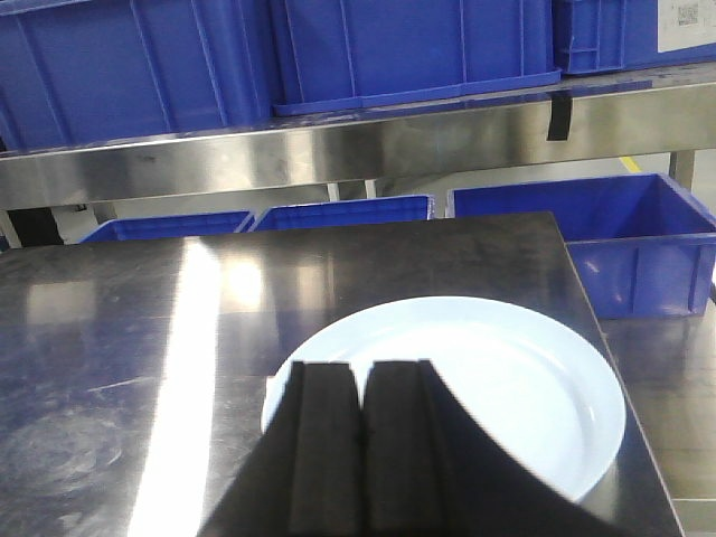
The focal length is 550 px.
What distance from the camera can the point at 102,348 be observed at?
16.54 inches

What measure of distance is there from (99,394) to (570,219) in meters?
1.037

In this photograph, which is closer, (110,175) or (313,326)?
(313,326)

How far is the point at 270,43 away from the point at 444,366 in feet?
1.564

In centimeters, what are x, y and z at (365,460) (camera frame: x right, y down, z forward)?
(0.1, 3.2, 8.3)

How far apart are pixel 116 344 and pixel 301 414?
14.80 inches

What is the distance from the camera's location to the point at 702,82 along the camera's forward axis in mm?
491

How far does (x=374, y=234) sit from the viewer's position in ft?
1.789

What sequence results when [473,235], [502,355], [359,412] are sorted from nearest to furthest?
[359,412]
[502,355]
[473,235]

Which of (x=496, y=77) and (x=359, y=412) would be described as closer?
(x=359, y=412)

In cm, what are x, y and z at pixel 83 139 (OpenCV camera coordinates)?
(-30.7, -12.5, 63.1)

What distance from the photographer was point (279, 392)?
0.320 m

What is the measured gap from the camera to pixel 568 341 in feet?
1.043

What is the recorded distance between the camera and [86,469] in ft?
1.004

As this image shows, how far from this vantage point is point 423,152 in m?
0.533

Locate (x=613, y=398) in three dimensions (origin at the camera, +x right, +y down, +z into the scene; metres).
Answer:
(0.127, 0.074, 0.276)

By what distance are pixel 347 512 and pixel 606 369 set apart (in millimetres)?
255

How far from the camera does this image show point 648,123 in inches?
19.60

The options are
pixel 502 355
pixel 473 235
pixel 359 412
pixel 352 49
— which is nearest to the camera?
pixel 359 412

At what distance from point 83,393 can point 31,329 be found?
0.411 feet

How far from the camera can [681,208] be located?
1039mm

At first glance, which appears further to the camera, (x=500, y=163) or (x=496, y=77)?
(x=496, y=77)

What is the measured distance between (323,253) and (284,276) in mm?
51
